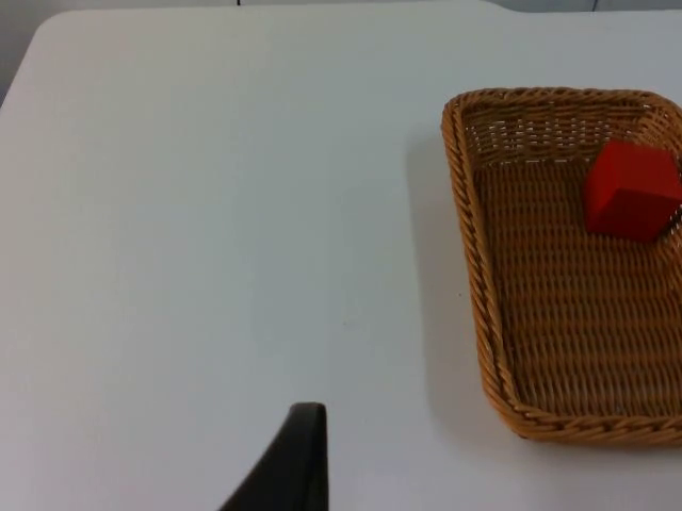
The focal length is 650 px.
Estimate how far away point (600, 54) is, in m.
0.656
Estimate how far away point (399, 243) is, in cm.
50.4
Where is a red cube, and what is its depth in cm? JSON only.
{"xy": [632, 190], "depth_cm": 44.8}
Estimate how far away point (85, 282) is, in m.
0.482
